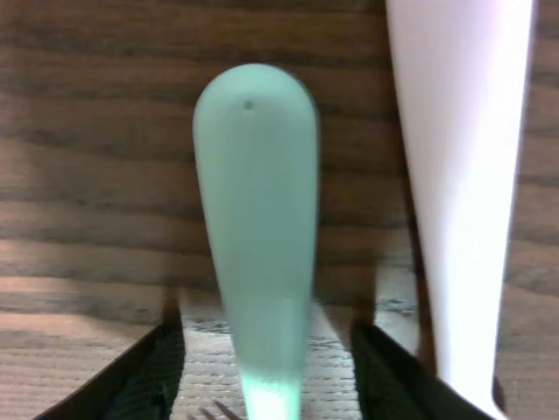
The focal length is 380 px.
(1) distance from camera to the surface at (433, 347)?
Solution: 10.0 cm
(2) I'd like the distance from the camera to the surface at (34, 84).
Solution: 7.0 cm
(3) Please tell me the depth of the surface at (315, 275) as seen from the camera.
Solution: 8.9 cm
(4) From the camera's point of view, is the surface at (162, 54) or the surface at (178, 370) farther away?
Solution: the surface at (178, 370)
(5) distance from camera to the surface at (429, 292)?
Solution: 8.6 cm
(6) What distance separates the surface at (320, 132) from the camera?
Solution: 7.6 cm
